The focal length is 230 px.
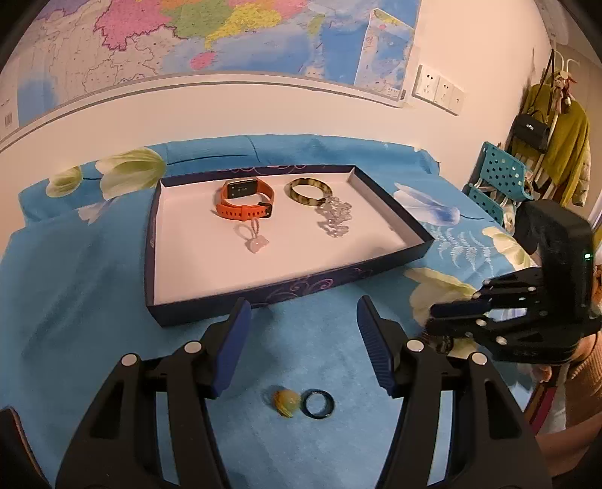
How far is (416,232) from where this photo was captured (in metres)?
0.27

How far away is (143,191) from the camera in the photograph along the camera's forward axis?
259 mm

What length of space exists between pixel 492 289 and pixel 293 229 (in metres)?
0.22

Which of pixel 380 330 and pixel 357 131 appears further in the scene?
pixel 357 131

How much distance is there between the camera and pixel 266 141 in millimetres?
362

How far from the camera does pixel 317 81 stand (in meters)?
0.33

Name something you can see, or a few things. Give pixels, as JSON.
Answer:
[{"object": "dark blue ring", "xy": [319, 403]}]

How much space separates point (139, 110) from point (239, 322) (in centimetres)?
34.8

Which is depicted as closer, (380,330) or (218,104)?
(380,330)

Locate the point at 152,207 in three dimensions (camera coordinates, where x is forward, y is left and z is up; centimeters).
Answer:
(20.2, 15.7, 3.6)

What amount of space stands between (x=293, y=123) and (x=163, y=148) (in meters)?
0.23

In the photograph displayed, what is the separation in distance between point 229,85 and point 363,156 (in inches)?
12.08

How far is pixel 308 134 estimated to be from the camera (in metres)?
0.40

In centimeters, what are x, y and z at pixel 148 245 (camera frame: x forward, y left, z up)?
(16.8, 13.3, -0.3)

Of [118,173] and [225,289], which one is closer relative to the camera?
[225,289]

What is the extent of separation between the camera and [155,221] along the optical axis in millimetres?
205

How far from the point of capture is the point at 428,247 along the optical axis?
250mm

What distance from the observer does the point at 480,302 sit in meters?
0.15
